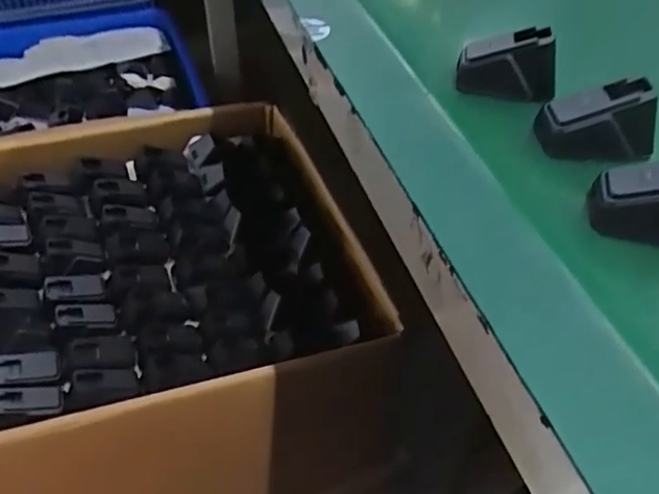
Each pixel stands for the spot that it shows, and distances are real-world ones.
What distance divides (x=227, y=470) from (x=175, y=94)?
2.829 feet

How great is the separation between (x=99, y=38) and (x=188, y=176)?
748 mm

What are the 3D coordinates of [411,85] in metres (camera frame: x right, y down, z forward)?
(0.059, -0.116, 0.429)

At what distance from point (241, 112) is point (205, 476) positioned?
18.92 inches

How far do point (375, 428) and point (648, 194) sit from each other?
0.42 m

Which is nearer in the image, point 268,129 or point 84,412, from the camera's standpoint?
point 84,412

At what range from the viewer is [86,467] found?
0.60 meters

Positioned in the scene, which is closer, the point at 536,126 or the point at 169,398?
the point at 536,126

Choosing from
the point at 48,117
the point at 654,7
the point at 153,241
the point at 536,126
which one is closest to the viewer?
the point at 536,126

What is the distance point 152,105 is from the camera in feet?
3.98

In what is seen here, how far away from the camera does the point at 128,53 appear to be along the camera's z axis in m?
1.35

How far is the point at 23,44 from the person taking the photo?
4.585 ft

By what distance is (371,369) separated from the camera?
63.7 cm

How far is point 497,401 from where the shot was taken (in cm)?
28.9

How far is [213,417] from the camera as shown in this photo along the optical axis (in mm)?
620

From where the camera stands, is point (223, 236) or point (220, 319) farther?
point (223, 236)

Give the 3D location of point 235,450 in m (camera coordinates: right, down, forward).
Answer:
(-0.101, 0.218, 0.641)

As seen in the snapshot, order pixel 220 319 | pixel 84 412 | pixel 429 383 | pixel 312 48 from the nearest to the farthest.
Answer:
1. pixel 312 48
2. pixel 84 412
3. pixel 429 383
4. pixel 220 319

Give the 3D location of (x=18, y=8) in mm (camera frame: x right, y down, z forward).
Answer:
(-709, -543, 1382)

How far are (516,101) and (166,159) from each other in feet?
1.79

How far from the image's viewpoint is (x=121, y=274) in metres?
0.70

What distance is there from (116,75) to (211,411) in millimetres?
881

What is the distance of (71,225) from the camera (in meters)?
0.74
